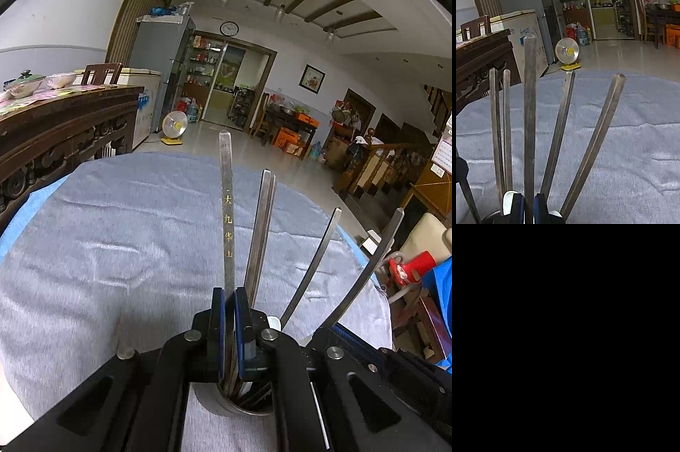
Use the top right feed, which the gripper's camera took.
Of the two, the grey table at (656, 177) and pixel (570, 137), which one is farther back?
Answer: Pixel (570, 137).
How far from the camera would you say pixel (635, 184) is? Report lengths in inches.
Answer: 11.7 inches.
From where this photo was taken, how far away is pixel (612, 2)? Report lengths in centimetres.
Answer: 444.2 centimetres.
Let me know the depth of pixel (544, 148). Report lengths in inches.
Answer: 15.8 inches.
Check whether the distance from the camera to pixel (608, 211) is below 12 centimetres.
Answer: No.
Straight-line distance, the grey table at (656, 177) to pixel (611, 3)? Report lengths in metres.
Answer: 5.120 metres.
